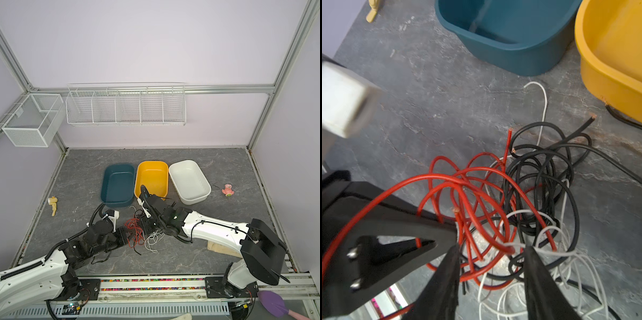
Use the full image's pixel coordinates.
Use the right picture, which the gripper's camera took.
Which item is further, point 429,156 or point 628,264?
point 429,156

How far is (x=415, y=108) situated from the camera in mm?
284

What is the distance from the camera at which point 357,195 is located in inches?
4.95

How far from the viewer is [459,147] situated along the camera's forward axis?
24.2 cm

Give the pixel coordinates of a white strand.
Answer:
[545, 230]

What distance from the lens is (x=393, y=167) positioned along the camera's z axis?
0.285 metres

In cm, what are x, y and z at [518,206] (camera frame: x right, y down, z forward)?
(3.5, 4.1, 17.0)

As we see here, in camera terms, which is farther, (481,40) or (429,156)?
(429,156)

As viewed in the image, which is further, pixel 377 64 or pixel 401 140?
pixel 377 64

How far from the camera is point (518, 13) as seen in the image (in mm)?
231

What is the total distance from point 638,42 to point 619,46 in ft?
0.055

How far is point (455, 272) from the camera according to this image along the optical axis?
0.086 metres

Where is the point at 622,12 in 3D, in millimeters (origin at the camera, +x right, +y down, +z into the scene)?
(149, -145, 176)

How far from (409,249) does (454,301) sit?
6.6 centimetres

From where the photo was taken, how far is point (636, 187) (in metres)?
0.160

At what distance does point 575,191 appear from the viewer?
18.0cm

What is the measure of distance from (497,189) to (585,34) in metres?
0.163

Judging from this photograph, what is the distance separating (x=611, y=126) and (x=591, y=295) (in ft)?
0.499
